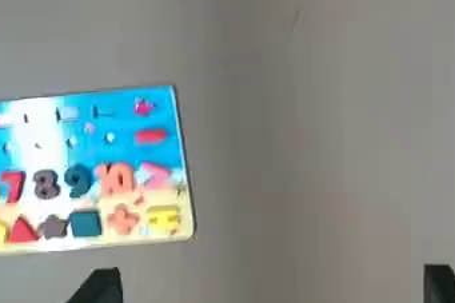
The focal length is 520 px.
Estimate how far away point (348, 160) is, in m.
0.58
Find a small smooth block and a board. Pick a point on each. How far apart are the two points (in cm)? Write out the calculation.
Small smooth block: at (86, 224), depth ≈ 60.3 cm
Board: at (83, 168), depth ≈ 59.2 cm
Gap across the image ≈ 6.8 cm
Depth gap = 60.3 − 59.2 = 1.1 cm
Straight-line distance = √(gap across the image² + depth gap²) = √(6.8² + 1.1²) = 6.9 cm
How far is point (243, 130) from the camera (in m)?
0.58
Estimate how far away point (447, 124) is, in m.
0.57
